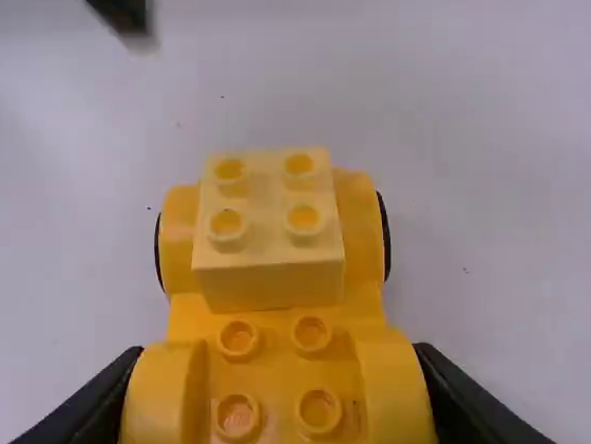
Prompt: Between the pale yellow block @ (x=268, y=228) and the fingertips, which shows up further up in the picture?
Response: The pale yellow block @ (x=268, y=228).

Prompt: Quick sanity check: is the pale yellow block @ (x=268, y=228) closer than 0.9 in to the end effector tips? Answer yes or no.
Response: No.

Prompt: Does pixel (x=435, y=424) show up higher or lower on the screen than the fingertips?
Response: Lower.

